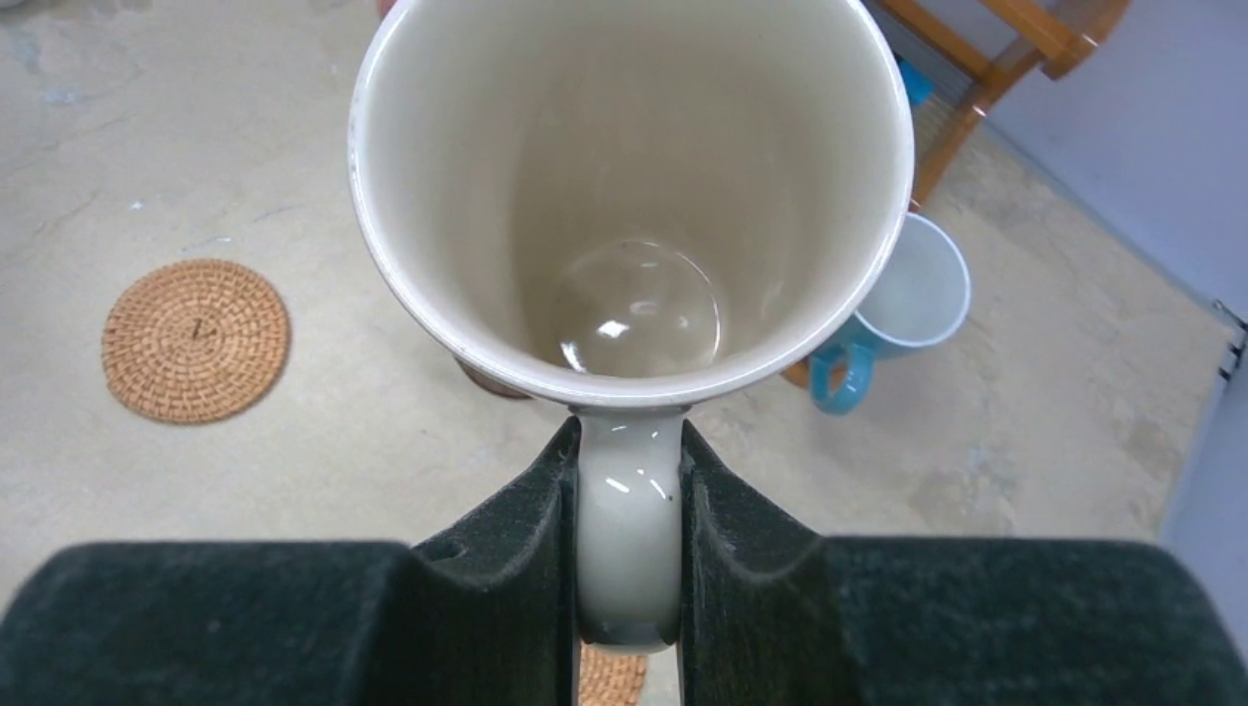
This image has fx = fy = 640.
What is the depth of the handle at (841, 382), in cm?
38.6
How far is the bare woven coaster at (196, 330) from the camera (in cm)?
38.8
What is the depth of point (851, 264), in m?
0.11
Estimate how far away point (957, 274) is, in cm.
36.5
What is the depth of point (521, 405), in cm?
40.3
